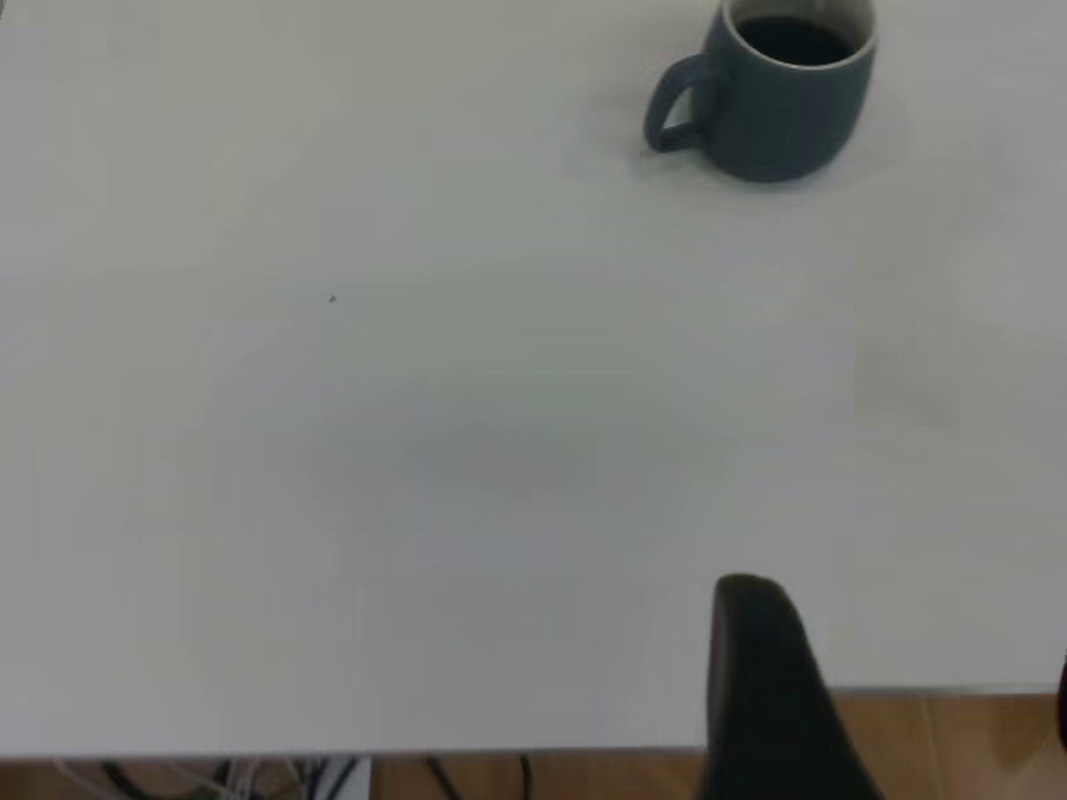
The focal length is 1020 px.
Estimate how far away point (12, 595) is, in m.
0.483
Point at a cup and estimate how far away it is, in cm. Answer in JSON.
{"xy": [777, 100], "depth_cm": 52.2}
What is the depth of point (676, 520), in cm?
50.2
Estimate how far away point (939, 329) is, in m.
0.548
